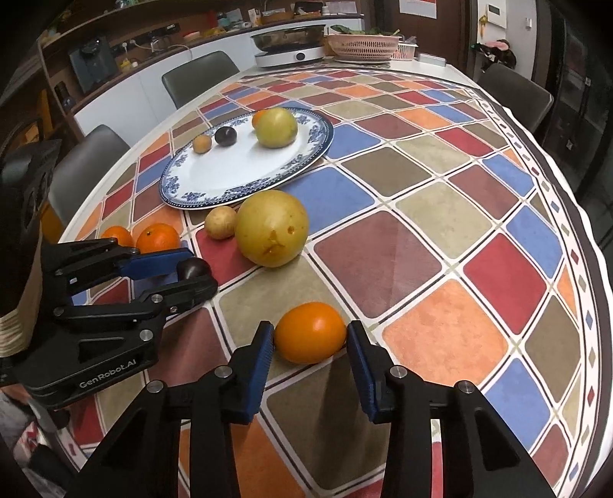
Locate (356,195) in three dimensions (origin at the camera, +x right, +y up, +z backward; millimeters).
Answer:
(38, 57, -189)

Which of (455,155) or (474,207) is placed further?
(455,155)

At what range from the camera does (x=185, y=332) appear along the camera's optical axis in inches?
5.62

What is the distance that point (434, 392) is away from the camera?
0.213 feet

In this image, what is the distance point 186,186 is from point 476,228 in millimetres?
285

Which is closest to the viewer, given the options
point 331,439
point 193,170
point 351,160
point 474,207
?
point 331,439

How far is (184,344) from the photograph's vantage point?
0.453 feet

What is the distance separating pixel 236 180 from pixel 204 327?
0.147 metres

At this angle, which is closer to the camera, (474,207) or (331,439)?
(331,439)

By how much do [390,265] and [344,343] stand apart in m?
0.064

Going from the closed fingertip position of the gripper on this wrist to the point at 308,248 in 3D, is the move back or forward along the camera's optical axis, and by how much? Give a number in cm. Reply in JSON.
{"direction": "forward", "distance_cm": 3.7}

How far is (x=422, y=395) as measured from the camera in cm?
6.0

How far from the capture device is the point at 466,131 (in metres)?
0.245

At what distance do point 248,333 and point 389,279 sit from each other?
9.5 cm

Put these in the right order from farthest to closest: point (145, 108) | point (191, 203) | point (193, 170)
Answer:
point (145, 108) > point (193, 170) > point (191, 203)

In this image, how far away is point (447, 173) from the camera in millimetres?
196

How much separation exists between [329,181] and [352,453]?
0.675 ft

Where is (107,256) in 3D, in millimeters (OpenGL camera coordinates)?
(-138, 5, -117)

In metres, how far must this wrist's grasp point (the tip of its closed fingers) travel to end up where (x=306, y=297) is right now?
0.023

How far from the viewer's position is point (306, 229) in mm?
142

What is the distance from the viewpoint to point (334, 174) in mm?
208

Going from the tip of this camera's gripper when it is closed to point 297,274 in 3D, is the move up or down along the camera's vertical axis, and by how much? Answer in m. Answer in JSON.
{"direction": "up", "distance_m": 0.030}

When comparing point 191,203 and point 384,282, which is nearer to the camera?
point 384,282

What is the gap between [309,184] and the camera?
0.668ft

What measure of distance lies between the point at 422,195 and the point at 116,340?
233 millimetres

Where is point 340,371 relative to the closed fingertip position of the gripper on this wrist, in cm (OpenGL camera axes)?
(1.6, -2.3, 0.9)

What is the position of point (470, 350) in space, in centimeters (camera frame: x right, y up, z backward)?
(9.7, -5.2, -11.2)
